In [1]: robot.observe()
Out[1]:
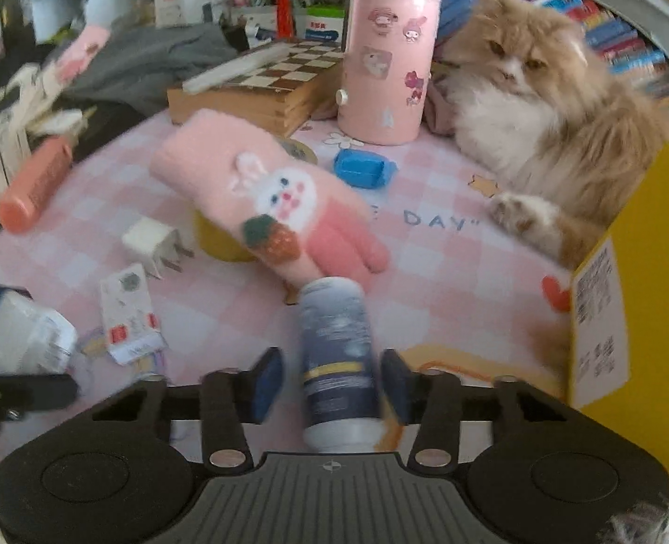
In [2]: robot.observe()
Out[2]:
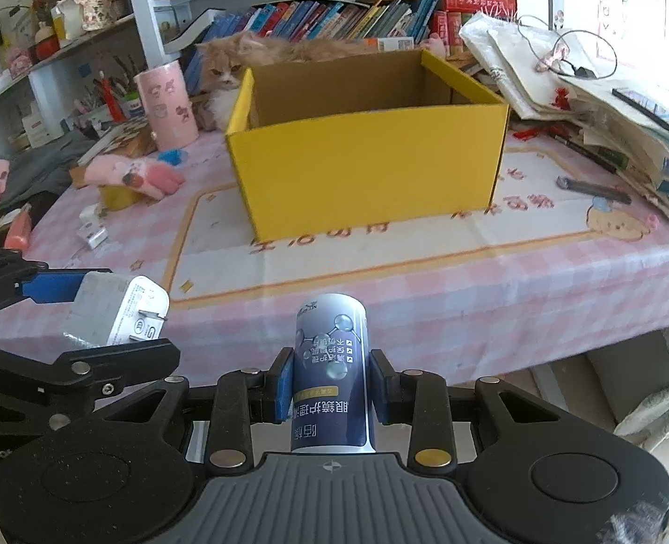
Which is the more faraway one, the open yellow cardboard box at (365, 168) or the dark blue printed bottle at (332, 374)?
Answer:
the open yellow cardboard box
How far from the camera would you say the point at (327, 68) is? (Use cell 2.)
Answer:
39.5 centimetres
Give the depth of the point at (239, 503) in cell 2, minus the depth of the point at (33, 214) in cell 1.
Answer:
-16.6 centimetres
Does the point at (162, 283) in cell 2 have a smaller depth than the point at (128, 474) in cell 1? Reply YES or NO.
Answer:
NO
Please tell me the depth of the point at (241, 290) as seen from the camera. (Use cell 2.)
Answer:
28.7 centimetres
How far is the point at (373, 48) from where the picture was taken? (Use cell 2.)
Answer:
50.8 centimetres
